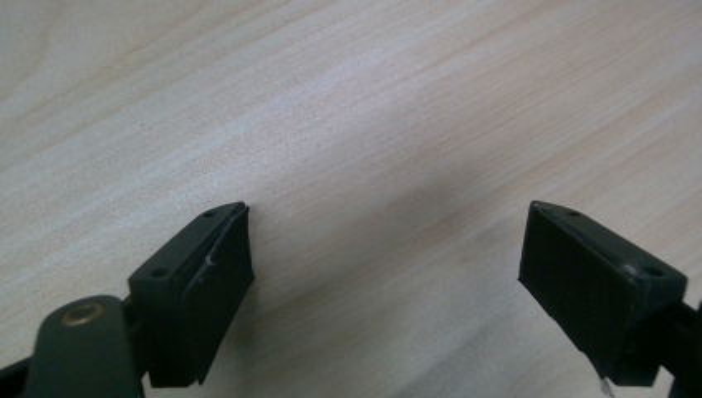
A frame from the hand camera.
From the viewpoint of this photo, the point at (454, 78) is 116 mm away.
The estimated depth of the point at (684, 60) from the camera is 134 mm.
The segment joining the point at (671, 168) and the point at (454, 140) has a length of 86 mm.
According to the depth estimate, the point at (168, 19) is 101 mm from the camera.
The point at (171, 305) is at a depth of 60 mm.
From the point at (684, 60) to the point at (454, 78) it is 94 mm.
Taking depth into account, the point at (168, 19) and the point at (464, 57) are 91 mm apart.
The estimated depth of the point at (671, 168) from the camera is 131 mm.
